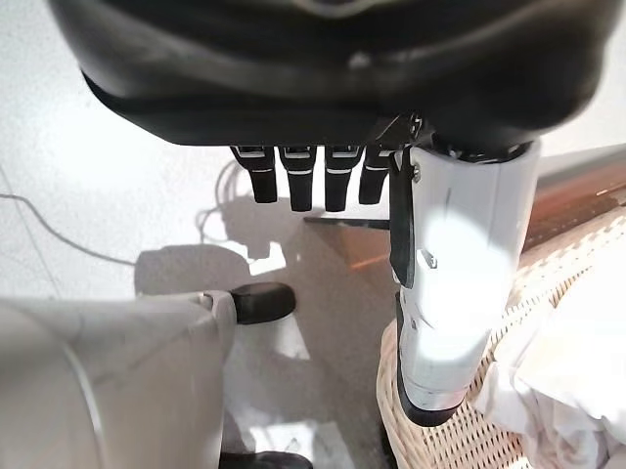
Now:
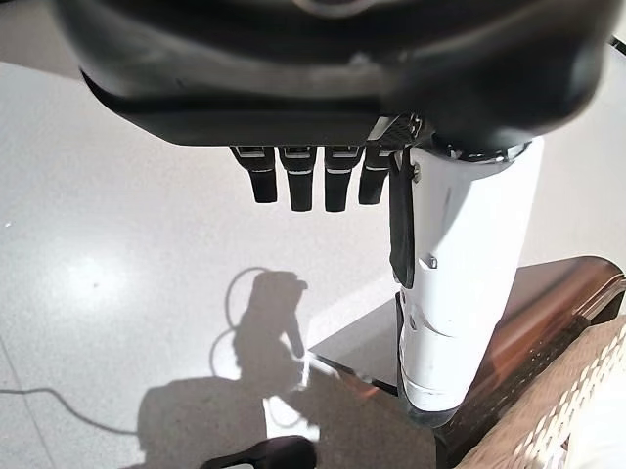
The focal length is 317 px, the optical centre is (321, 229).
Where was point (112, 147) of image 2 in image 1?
out of view
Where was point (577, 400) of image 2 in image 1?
[600, 242]
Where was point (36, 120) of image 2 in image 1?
out of view
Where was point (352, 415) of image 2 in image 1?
[335, 280]
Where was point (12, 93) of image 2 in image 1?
out of view
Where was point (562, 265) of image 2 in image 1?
[605, 152]
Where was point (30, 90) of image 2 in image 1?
out of view
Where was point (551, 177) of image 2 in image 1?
[605, 93]
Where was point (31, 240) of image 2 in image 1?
out of view
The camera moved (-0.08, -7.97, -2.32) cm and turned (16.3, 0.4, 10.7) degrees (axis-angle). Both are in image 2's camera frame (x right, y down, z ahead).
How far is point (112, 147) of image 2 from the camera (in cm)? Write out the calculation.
In image 1: out of view, so can't triangulate
Estimated depth ≈ 68.6 cm
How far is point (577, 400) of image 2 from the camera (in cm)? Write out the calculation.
In image 1: (600, 242)
Lens distortion: small
Corrected for the turn = (600, 242) rotated by (-16.3, -0.4, -10.7) degrees = (610, 280)
Shift in y = 280 − 400 = -120 px
Pixels from centre = 280 − 229 = 51 px
Depth = (focal length × move down − pixels from centre × move ahead) ÷ shift = (317 × (-7.97) − 51 × (-2.32)) ÷ (-120) = (-2526.49 − (-118.32)) ÷ (-120) = -2408.17 ÷ (-120) = 20.1 cm
